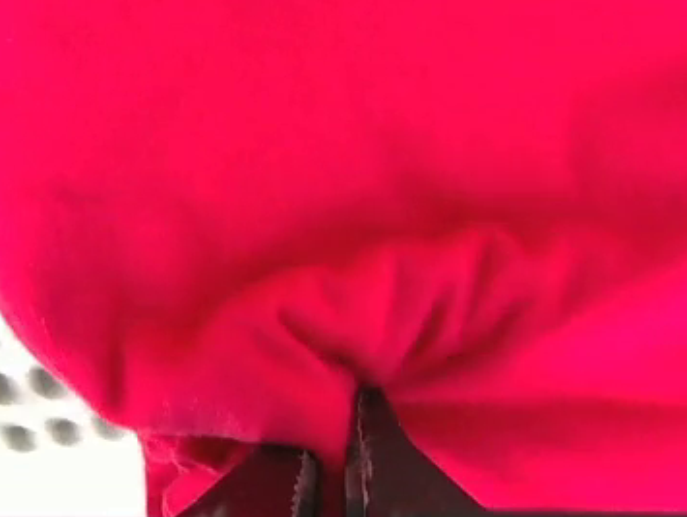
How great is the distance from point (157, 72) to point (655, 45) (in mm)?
80

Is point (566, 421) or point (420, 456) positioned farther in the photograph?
point (566, 421)

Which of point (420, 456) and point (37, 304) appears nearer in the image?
point (420, 456)

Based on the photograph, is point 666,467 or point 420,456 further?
point 666,467

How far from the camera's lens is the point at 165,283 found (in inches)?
5.06

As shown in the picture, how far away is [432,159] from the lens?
127mm

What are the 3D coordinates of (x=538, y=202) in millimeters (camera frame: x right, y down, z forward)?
(34, -10, 133)

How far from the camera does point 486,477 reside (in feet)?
0.471

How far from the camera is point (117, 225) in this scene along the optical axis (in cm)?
12.4

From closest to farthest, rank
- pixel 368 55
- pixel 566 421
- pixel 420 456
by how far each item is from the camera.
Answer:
pixel 420 456 → pixel 368 55 → pixel 566 421

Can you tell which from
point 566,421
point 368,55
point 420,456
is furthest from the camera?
point 566,421

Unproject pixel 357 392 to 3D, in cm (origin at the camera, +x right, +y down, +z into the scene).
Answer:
(0.2, 2.3, 12.9)

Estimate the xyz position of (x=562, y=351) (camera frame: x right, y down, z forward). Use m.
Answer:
(0.039, 0.017, 0.135)

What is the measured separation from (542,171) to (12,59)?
0.086 metres

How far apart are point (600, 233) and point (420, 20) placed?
50mm

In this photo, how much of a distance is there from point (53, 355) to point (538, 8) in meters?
0.098

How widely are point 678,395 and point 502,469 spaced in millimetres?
38

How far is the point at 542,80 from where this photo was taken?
0.125 metres

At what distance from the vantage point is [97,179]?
0.121 metres

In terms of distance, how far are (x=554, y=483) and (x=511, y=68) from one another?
0.259 feet

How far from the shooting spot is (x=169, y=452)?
13.2cm

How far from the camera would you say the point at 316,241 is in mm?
129

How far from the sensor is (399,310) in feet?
0.422
